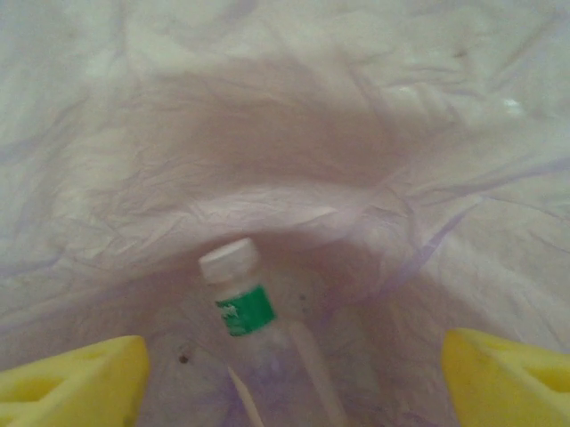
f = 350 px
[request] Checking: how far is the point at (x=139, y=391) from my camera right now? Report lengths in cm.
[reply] approx. 9.0 centimeters
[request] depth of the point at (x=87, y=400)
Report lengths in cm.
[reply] approx. 6.9 centimeters
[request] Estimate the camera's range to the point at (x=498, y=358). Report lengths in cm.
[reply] approx. 7.2 centimeters
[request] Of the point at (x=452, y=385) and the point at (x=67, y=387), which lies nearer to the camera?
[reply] the point at (x=67, y=387)
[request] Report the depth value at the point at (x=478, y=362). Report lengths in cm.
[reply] approx. 7.6 centimeters
